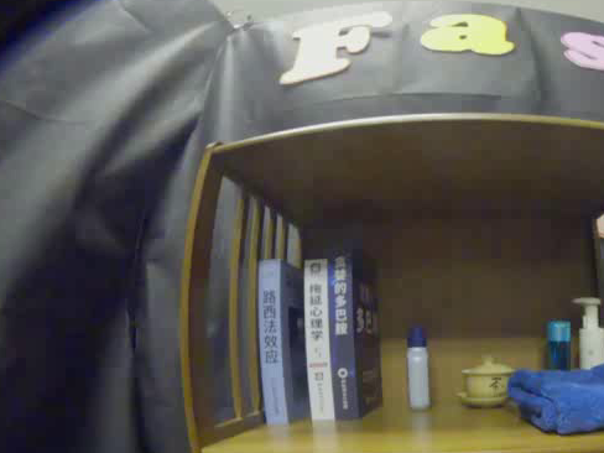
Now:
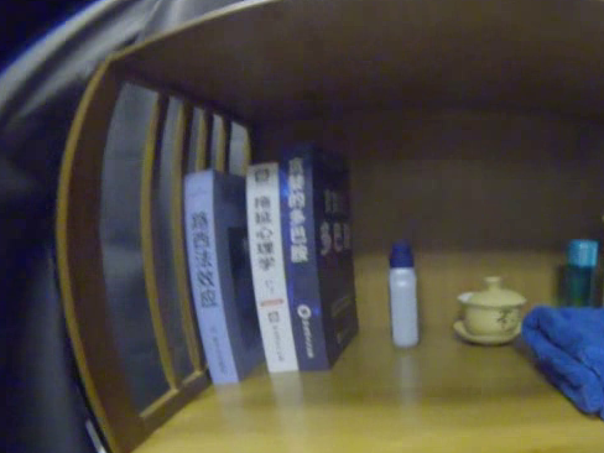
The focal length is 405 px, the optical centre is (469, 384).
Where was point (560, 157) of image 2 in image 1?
[539, 255]
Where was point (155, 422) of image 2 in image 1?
[222, 436]
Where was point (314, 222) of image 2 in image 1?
[353, 306]
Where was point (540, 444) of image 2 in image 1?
[507, 448]
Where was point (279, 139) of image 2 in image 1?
[322, 239]
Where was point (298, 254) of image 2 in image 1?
[340, 329]
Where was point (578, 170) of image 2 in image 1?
[555, 264]
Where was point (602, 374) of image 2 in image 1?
[554, 399]
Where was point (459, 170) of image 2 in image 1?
[461, 270]
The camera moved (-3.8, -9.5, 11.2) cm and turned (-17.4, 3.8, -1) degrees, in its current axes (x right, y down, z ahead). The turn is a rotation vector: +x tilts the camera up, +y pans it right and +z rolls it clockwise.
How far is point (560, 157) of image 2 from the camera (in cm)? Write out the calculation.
In image 1: (539, 255)
Lens distortion: too large to triangulate
Depth ≈ 48.8 cm
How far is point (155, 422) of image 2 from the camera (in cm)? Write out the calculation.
In image 1: (222, 436)
Lens distortion: too large to triangulate
Depth ≈ 26.5 cm
